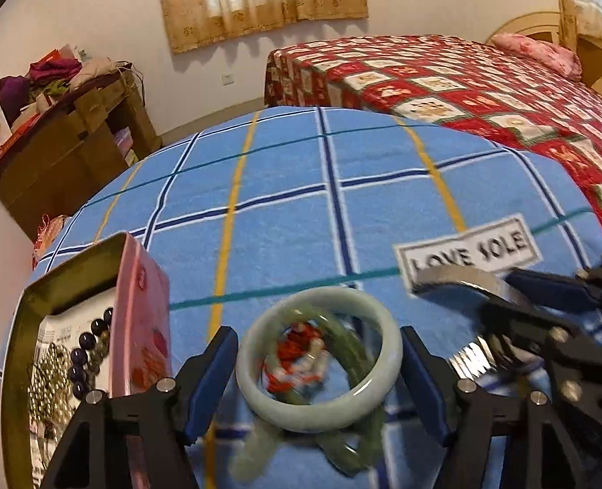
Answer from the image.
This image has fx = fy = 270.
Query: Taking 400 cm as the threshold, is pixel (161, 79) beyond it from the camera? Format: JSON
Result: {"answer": false}
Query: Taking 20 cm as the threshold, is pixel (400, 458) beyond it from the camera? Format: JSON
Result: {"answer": false}
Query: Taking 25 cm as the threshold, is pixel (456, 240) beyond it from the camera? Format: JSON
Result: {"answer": false}
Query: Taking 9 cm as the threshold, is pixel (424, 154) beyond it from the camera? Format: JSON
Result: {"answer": true}
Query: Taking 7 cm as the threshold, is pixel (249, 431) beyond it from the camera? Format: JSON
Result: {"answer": true}
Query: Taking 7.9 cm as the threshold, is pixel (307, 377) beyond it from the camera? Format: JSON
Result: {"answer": true}
